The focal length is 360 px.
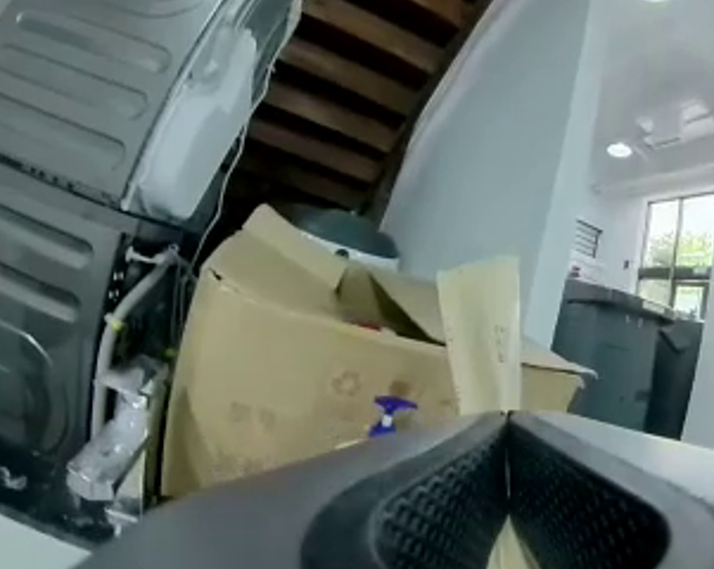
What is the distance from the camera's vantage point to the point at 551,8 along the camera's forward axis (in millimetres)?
917

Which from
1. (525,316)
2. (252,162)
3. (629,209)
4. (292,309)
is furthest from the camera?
(629,209)

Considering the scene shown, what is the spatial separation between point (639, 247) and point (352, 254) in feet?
16.09

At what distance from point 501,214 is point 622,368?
63.0 centimetres

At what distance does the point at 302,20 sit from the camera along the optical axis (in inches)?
57.91

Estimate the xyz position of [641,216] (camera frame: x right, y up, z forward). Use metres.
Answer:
(4.106, 0.956, 4.046)

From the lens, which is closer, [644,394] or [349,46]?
[644,394]

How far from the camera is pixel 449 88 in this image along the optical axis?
1817 mm

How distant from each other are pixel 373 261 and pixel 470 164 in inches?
20.15

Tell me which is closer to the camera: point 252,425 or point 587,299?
point 252,425

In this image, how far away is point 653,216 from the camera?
13.173 ft

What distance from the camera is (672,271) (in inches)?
143.99

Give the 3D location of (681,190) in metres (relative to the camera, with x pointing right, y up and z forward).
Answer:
(4.552, 1.310, 3.566)

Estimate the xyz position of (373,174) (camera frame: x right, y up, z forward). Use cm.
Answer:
(7.8, 65.5, 211.7)

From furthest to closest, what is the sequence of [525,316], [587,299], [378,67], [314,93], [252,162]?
[252,162] > [314,93] > [378,67] > [587,299] > [525,316]

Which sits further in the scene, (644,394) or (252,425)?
(644,394)

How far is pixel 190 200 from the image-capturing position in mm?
814

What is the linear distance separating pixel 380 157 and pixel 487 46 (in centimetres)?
87.0

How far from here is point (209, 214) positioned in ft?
3.30

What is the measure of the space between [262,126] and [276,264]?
1536 millimetres

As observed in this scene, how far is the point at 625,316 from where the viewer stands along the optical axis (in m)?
0.88

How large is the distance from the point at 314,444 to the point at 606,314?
35.30 inches

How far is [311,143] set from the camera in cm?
205.3
